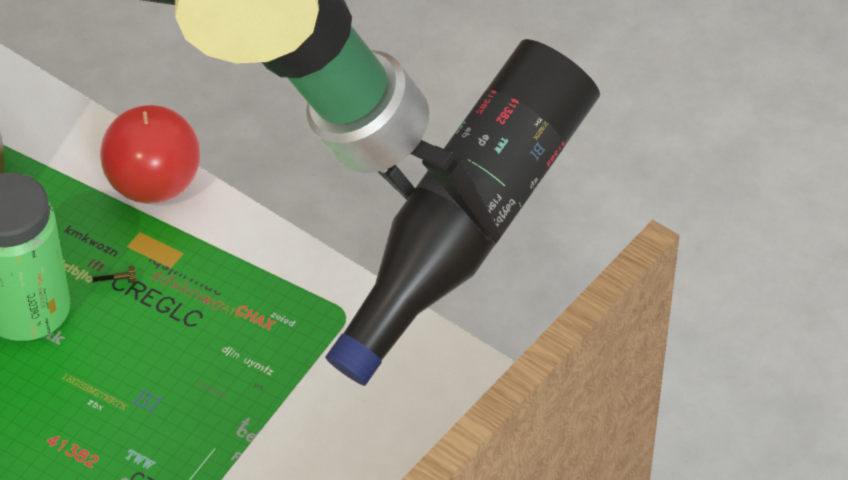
how far away is the bottle at 503,179 from the bolt at 118,276
In meters, please. Round it.
about 0.4 metres
At what distance from the camera does point 527,40 appear in meters? Round it.
about 1.5 metres
Camera-to-bottle at 503,179 range in meters? Round it.
about 1.4 metres
What distance separates point 19,218 from point 527,40 in meters? Round it.
about 0.4 metres
the depth at point 3,225 in meters? Round it.
about 1.6 metres
